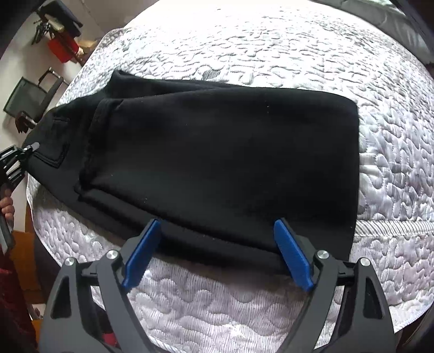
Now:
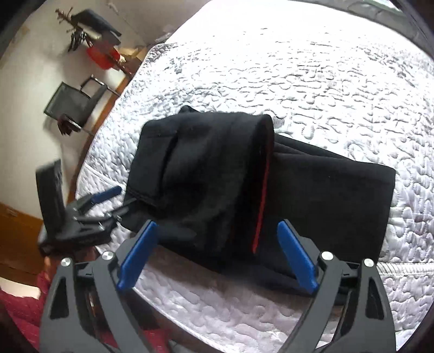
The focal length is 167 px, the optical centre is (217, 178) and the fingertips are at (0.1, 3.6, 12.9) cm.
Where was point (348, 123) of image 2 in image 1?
[295, 70]
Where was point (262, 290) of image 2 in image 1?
[207, 268]
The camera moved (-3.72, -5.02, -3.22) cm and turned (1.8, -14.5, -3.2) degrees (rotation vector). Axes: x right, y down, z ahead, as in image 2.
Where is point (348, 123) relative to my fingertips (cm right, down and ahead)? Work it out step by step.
Match in image 1: (295, 70)
Lens distortion: too large to triangulate
Depth ≈ 16.9 cm
Right of the camera ≈ 18.3 cm
Down from the camera ≈ -7.7 cm
From the fingertips = (right, down, depth) - fingertips = (18.3, -7.7, 16.9) - (0.1, 3.6, 12.9) = (18.2, -11.3, 4.0) cm
Between the fingers? no
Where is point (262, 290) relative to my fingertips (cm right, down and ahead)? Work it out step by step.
Match in image 1: (207, 268)
Lens distortion: too large to triangulate
Depth ≈ 15.8 cm
Right of the camera ≈ 5.2 cm
Down from the camera ≈ 13.0 cm
From the fingertips = (right, down, depth) - fingertips = (5.2, 13.0, 15.8) - (0.1, 3.6, 12.9) = (5.1, 9.4, 2.9) cm
Between the fingers? no
